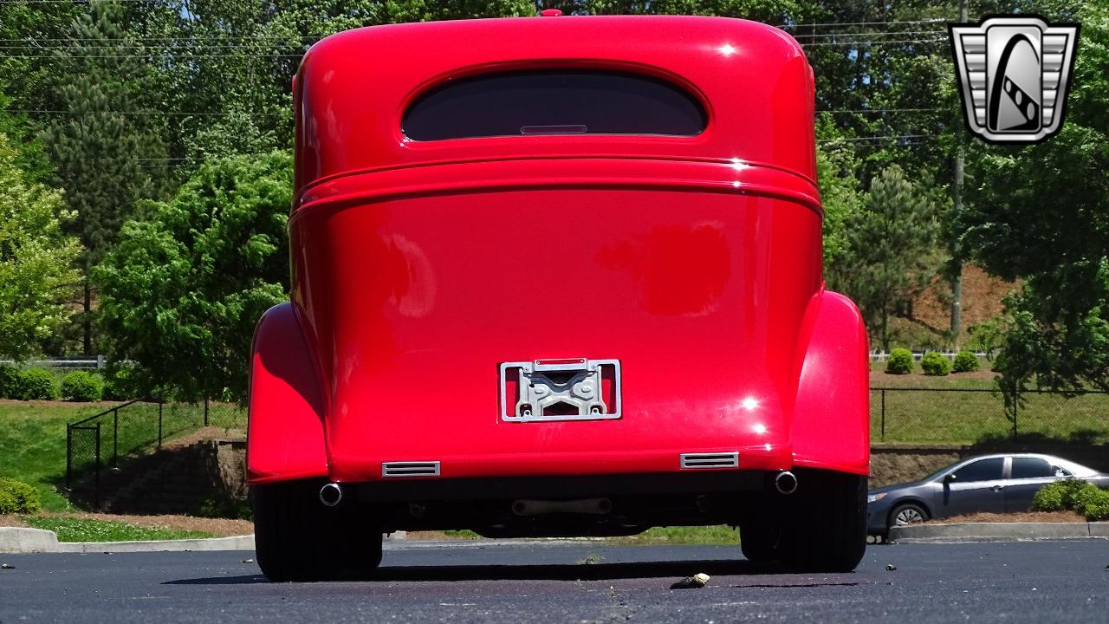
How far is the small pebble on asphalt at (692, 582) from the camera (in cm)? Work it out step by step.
Endpoints: (672, 583), (709, 581)
True size ≈ 16.0 cm
Size in the image = √((709 − 672)² + (583 − 581)²) = 37 px
Focal length ≈ 1560 px
Distance from the camera = focal length × true size / size in the image = 1560 × 16.0 / 37 = 674.6 cm
